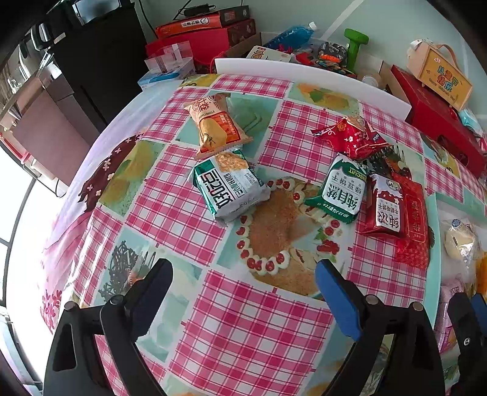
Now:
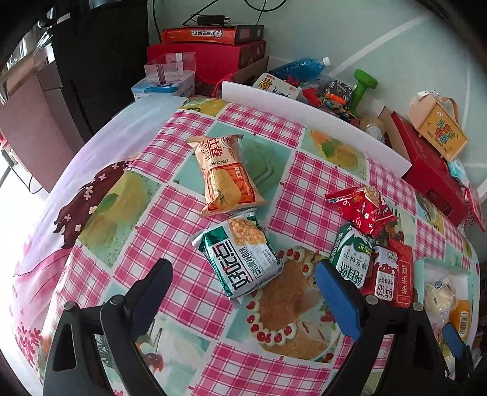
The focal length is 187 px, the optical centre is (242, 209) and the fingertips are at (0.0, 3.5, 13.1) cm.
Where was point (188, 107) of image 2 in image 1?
[186, 84]
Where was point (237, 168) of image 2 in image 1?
[222, 115]
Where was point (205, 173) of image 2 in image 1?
[198, 126]
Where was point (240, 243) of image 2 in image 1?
[225, 170]
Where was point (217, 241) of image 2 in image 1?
[205, 171]
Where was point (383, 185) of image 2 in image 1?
[379, 124]
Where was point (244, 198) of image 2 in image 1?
[230, 137]
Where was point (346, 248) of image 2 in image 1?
[334, 171]
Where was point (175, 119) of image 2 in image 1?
[176, 95]
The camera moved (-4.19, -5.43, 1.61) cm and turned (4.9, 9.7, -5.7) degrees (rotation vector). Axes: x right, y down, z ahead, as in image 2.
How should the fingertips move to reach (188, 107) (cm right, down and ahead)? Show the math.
Same point in image 1: (186, 84)
Lens distortion: too large to triangulate
Depth ≈ 26.5 cm
Right of the camera ≈ -9.0 cm
Down from the camera ≈ -16.8 cm
From the fingertips = (right, down, depth) - fingertips = (-9.0, -16.8, 26.5) - (0.0, 3.5, 13.1) = (-9.0, -20.3, 13.4) cm
Is that point where the fingertips would close? no
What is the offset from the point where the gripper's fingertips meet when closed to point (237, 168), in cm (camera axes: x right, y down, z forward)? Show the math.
Same point in image 1: (222, 115)
Lens distortion: too large to triangulate
Depth ≈ 18.3 cm
Right of the camera = (x - centre x) · depth / focal length = (237 - 242) · 18.3 / 187 = -0.5 cm
Down from the camera = (y - centre y) · depth / focal length = (168 - 209) · 18.3 / 187 = -4.0 cm
From the fingertips = (right, down, depth) - fingertips = (-0.5, -4.0, 18.3) - (0.0, 3.5, 13.1) = (-0.5, -7.5, 5.2) cm
Is that point where the fingertips would close? no
